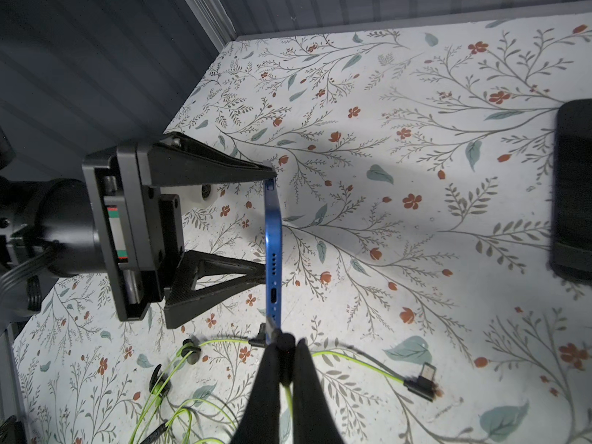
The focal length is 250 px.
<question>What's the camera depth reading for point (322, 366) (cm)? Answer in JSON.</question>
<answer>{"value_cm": 21.9}</answer>
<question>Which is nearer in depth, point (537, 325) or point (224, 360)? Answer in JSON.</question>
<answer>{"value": "point (537, 325)"}</answer>
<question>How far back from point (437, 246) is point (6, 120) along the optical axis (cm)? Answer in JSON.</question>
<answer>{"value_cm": 16.0}</answer>
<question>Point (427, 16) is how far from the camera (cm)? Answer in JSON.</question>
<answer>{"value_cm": 35.7}</answer>
